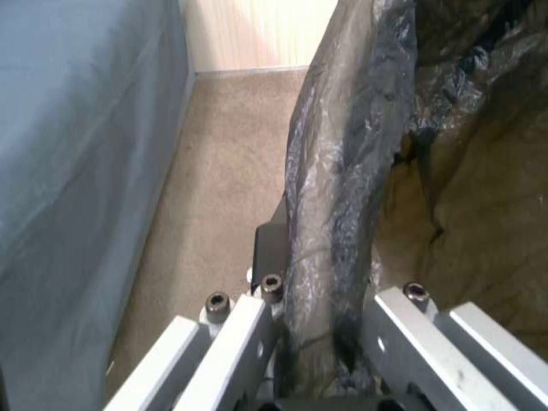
From the lens, the point at [257, 188] is about 61 cm away.
Depth-wise, the point at [200, 49] exceeds the point at [123, 349] by 35 cm.
Of the point at [272, 163] and the point at [97, 124], the one sitting further away is the point at [272, 163].
